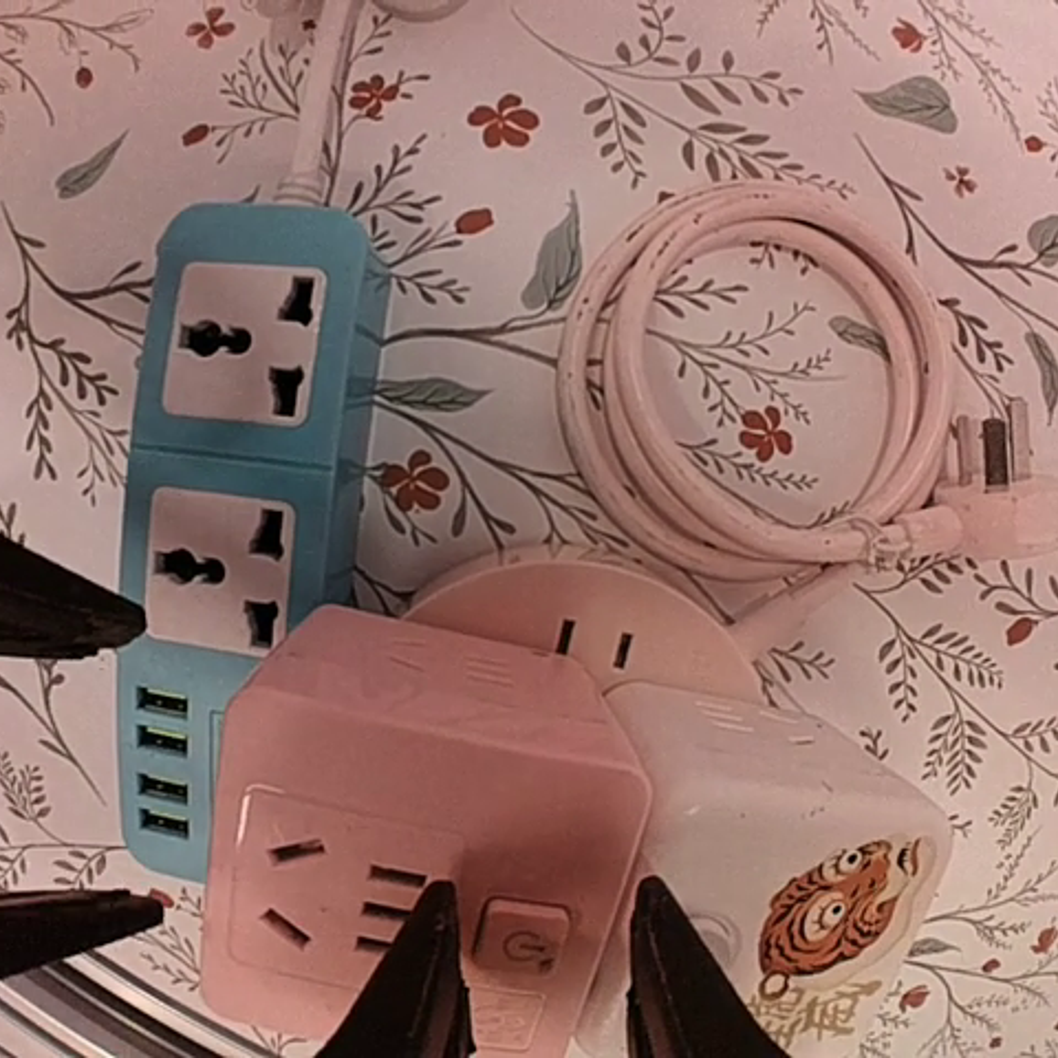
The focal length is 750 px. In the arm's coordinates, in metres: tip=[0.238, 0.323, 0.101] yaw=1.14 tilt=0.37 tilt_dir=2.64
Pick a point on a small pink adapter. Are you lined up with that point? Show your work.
Small pink adapter: at (397, 759)
Spot straight below the gripper: (545, 912)
Offset right in the picture ≈ -0.018 m
Offset up in the picture ≈ 0.023 m
Picture right, in the arm's axes = (cos(yaw), sin(yaw)) = (cos(1.14), sin(1.14)) = (0.418, 0.909)
Picture up, in the arm's axes = (-sin(yaw), cos(yaw)) = (-0.909, 0.418)
Move = offset right × picture right + offset up × picture up = -0.018 × (0.418, 0.909) + 0.023 × (-0.909, 0.418) = (-0.028, -0.007) m
Goal = tip + move = (0.238, 0.323) + (-0.028, -0.007) = (0.210, 0.316) m
Distance to move = √((-0.028)² + (-0.007)²) = 0.029 m
Lined up (within 0.02 m)? 0.029 ≥ 0.02, so no
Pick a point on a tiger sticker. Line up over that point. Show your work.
Tiger sticker: at (829, 915)
Spot straight below the gripper: (545, 912)
Offset right in the picture ≈ 0.044 m
Offset up in the picture ≈ -0.010 m
Picture right, in the arm's axes = (cos(yaw), sin(yaw)) = (cos(1.14), sin(1.14)) = (0.418, 0.909)
Picture up, in the arm's axes = (-sin(yaw), cos(yaw)) = (-0.909, 0.418)
Move = offset right × picture right + offset up × picture up = 0.044 × (0.418, 0.909) + (-0.010) × (-0.909, 0.418) = (0.027, 0.036) m
Goal = tip + move = (0.238, 0.323) + (0.027, 0.036) = (0.265, 0.359) m
Distance to move = √(0.027² + 0.036²) = 0.045 m
Lined up to begin with (within 0.02 m)? 0.045 ≥ 0.02, so no
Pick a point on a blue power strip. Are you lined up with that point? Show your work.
Blue power strip: at (265, 325)
Spot straight below the gripper: (545, 912)
Offset right in the picture ≈ -0.054 m
Offset up in the picture ≈ 0.092 m
Picture right, in the arm's axes = (cos(yaw), sin(yaw)) = (cos(1.14), sin(1.14)) = (0.418, 0.909)
Picture up, in the arm's axes = (-sin(yaw), cos(yaw)) = (-0.909, 0.418)
Move = offset right × picture right + offset up × picture up = -0.054 × (0.418, 0.909) + 0.092 × (-0.909, 0.418) = (-0.106, -0.011) m
Goal = tip + move = (0.238, 0.323) + (-0.106, -0.011) = (0.132, 0.312) m
Distance to move = √((-0.106)² + (-0.011)²) = 0.107 m
Lined up (within 0.02 m)? 0.107 ≥ 0.02, so no
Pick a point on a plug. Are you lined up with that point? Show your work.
Plug: at (1010, 508)
Spot straight below the gripper: (545, 912)
Offset right in the picture ≈ 0.114 m
Offset up in the picture ≈ 0.050 m
Picture right, in the arm's axes = (cos(yaw), sin(yaw)) = (cos(1.14), sin(1.14)) = (0.418, 0.909)
Picture up, in the arm's axes = (-sin(yaw), cos(yaw)) = (-0.909, 0.418)
Move = offset right × picture right + offset up × picture up = 0.114 × (0.418, 0.909) + 0.050 × (-0.909, 0.418) = (0.002, 0.125) m
Goal = tip + move = (0.238, 0.323) + (0.002, 0.125) = (0.240, 0.448) m
Distance to move = √(0.002² + 0.125²) = 0.125 m
Lined up (within 0.02 m)? 0.125 ≥ 0.02, so no
